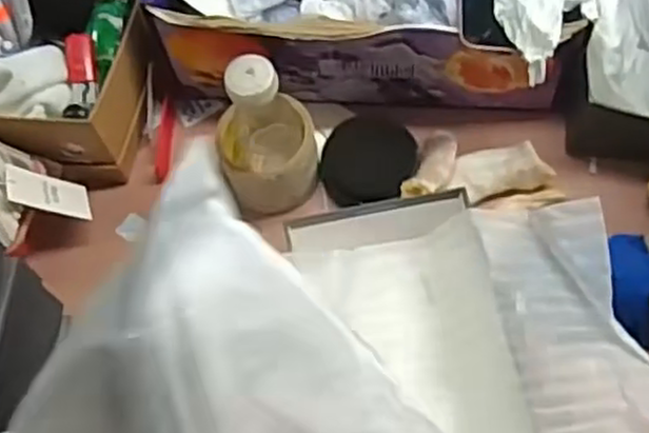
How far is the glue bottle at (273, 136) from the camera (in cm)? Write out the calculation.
Endpoints: (247, 53), (279, 214)
True span ≈ 14.4 cm
Apparent span = sqrt((279 - 247)^2 + (214 - 53)^2) = 164 px
Focal length ≈ 770 px
Distance from the camera = focal length * true span / apparent span = 770 * 14.4 / 164 = 67.6 cm
